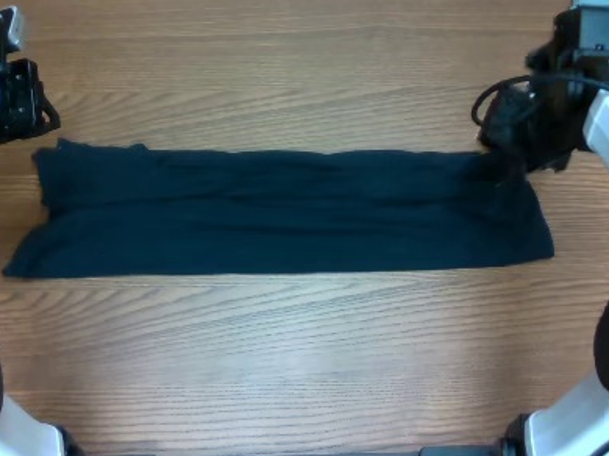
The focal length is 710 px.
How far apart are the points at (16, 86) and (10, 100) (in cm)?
1.5
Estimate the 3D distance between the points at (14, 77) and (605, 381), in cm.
55.7
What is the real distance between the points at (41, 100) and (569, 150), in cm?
57.6
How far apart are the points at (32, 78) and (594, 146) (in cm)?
50.4
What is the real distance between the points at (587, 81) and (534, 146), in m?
0.16
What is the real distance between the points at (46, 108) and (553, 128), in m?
0.52
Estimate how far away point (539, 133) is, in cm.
74.0
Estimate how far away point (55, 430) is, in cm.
69.3
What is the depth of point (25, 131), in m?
0.68
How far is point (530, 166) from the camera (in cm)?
80.9
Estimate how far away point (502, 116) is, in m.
0.79
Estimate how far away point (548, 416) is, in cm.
64.9
